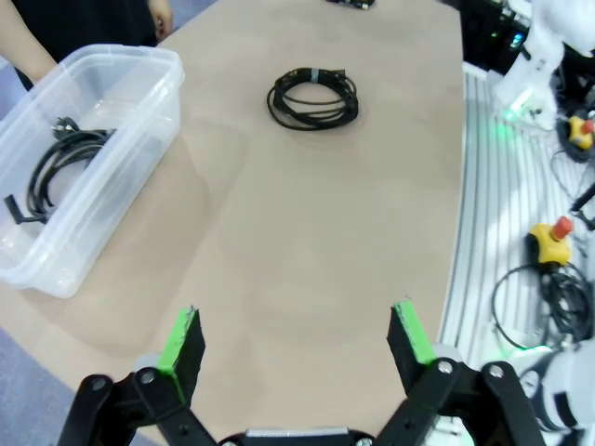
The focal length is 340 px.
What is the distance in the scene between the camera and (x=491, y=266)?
0.553 meters

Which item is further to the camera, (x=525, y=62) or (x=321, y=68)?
(x=525, y=62)

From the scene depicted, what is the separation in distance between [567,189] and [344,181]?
0.697 metres

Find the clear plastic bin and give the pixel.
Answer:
(122,58)

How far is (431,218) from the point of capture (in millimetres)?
412

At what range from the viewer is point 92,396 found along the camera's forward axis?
0.253 feet

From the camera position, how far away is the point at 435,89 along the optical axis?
1.821 ft

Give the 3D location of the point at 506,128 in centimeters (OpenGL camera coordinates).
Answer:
(56.1, 26.6, -75.3)

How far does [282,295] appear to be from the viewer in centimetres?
34.9

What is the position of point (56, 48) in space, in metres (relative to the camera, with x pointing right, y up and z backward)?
(-0.481, 0.359, -0.480)

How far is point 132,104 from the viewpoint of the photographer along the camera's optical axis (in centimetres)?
45.3

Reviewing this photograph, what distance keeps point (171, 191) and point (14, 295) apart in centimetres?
25.5

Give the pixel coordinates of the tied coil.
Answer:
(280,103)

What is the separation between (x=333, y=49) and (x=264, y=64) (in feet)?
0.478

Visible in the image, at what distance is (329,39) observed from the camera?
603 mm

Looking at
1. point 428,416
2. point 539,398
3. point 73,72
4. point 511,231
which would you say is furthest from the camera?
point 511,231

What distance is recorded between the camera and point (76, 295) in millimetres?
325

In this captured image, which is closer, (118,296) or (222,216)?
(118,296)

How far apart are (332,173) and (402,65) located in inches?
12.87
